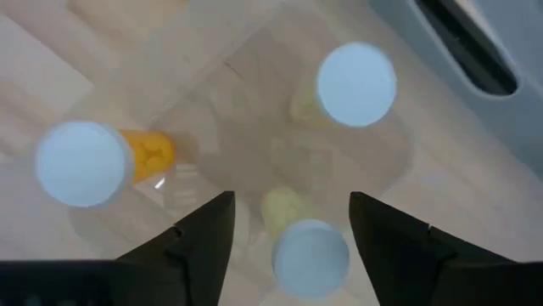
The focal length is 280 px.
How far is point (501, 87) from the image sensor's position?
0.168m

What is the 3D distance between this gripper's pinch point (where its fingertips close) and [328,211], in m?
0.062

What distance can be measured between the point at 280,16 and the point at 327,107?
8.8cm

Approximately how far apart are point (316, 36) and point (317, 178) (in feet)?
0.263

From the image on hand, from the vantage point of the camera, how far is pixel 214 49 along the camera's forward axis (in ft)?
0.491

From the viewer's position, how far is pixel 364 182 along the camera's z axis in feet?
0.541

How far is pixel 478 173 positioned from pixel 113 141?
0.663 ft

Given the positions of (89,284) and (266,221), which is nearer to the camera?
(89,284)

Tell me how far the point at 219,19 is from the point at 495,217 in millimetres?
211

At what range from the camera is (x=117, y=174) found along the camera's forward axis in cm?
8.6

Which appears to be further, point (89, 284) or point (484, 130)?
point (484, 130)

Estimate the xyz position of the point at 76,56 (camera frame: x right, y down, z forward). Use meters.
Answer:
(-0.101, -0.051, 0.141)

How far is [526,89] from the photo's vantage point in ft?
0.559

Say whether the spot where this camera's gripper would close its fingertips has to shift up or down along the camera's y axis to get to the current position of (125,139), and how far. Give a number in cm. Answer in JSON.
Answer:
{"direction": "up", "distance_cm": 2.3}

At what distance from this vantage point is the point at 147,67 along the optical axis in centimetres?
14.6

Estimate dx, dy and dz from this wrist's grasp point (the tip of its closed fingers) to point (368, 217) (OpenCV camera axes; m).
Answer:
(0.021, 0.002, -0.020)

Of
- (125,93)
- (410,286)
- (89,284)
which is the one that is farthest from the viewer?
(125,93)

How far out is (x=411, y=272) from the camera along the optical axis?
6.8 cm

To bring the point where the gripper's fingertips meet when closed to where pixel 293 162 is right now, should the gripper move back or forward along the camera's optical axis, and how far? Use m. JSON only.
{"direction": "forward", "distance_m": 0.050}

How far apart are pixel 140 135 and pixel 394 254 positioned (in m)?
0.107

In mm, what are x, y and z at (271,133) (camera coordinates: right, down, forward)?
(0, -12, 156)

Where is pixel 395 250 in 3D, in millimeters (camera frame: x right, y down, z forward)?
(34, 26, 74)

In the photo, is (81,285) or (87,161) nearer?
(81,285)

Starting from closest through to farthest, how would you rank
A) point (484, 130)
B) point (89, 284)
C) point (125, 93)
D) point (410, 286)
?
point (89, 284) < point (410, 286) < point (125, 93) < point (484, 130)

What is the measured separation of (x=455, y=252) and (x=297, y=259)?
42 millimetres

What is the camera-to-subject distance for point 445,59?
0.162 m

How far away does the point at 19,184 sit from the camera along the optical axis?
14.4 centimetres
